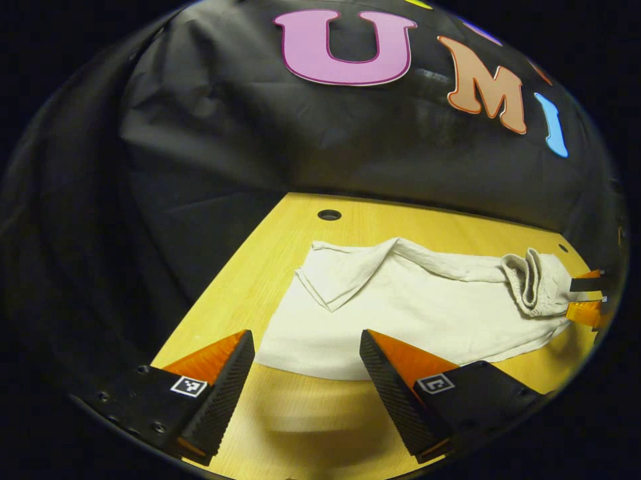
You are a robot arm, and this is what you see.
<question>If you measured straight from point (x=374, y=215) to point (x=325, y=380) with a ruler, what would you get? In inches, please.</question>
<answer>Straight line: 15.5in.</answer>
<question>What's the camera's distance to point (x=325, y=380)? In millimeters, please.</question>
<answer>I'd estimate 153mm.</answer>
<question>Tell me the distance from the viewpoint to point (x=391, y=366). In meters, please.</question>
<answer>Roughly 0.089m from the viewpoint.</answer>
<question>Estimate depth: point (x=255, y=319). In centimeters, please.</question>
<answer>The camera is 21.8cm from point (x=255, y=319).</answer>
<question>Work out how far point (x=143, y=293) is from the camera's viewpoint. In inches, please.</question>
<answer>I'd say 16.7in.</answer>
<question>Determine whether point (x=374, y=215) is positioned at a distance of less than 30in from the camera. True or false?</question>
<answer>True</answer>
